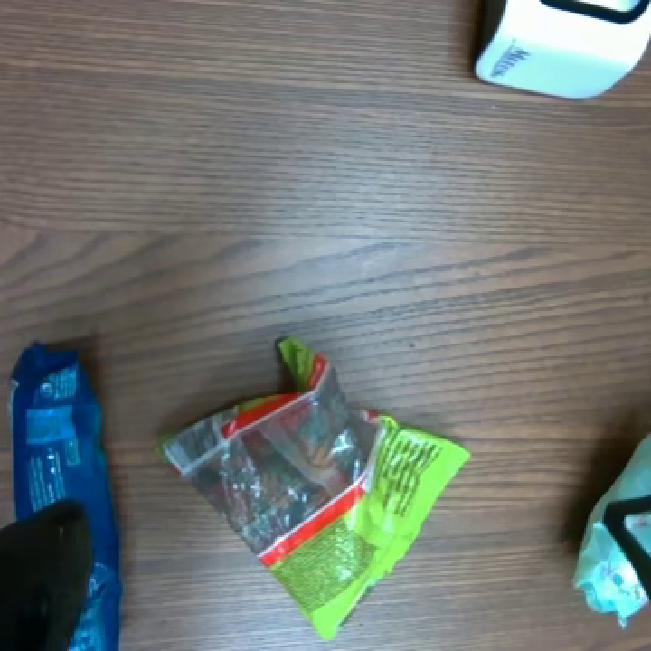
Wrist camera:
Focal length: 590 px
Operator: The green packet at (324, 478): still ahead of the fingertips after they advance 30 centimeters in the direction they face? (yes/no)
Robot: no
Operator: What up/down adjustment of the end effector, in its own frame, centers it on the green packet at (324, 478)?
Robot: Shift 0.146 meters down.
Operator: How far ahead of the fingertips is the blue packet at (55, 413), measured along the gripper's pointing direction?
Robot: Estimated 0.173 meters.
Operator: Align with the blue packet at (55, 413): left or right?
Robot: Left, that's it.
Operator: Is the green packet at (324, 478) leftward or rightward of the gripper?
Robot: Left, as far as I can tell.
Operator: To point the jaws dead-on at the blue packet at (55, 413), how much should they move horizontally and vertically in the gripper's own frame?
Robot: Move 0.169 meters left and 0.096 meters down.
